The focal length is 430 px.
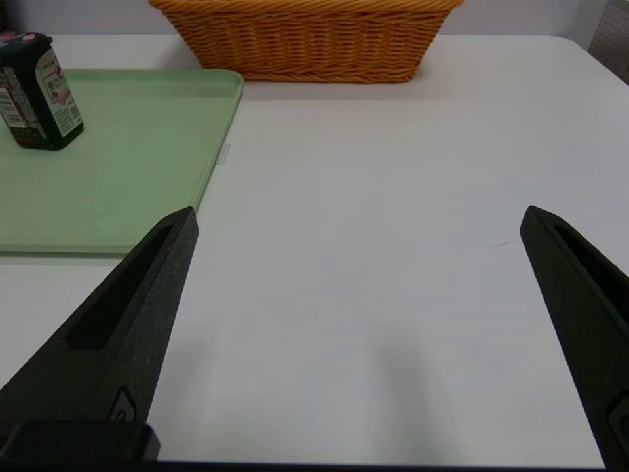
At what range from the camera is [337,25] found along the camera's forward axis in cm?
39.2

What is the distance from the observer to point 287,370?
0.205 m

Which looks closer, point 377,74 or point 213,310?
point 213,310

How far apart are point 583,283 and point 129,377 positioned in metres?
0.090

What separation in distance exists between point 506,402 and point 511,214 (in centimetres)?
14.2

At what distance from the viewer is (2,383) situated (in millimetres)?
200

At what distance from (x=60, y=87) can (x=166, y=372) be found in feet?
0.875

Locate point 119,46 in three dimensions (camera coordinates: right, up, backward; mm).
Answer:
(-251, 244, -549)

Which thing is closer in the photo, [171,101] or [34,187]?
[34,187]

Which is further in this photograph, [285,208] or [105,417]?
[285,208]

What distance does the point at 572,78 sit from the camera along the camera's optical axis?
0.459 metres

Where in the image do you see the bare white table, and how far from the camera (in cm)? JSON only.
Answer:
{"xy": [390, 196], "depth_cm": 30.6}

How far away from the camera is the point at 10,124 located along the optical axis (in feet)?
1.120

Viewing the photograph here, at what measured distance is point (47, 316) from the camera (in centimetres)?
23.0

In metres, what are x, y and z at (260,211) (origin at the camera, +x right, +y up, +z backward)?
(-0.037, 0.017, -0.294)

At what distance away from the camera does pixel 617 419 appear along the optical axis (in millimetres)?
72

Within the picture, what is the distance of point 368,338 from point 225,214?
0.440ft

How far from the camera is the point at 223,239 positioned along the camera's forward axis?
0.274m
